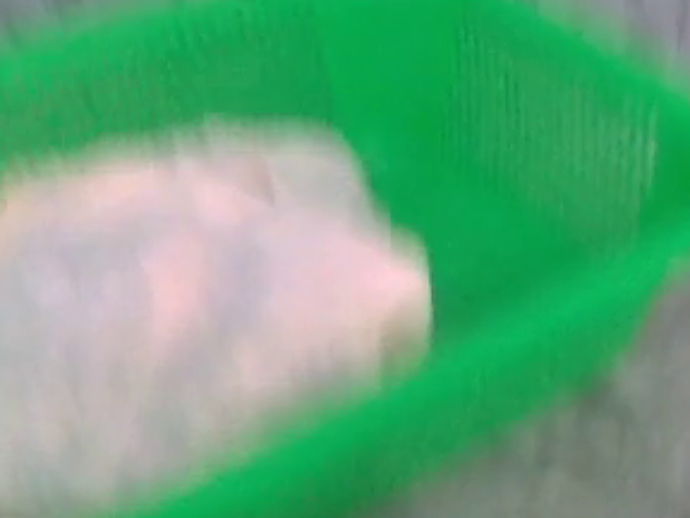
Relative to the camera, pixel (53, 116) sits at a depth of 42.7 centimetres.
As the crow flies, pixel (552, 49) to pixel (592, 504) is 19.2 centimetres.
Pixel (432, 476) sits 33.8 centimetres from the camera.
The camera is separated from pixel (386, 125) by 48.5 centimetres.
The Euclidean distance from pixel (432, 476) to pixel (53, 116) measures 22.7 centimetres.
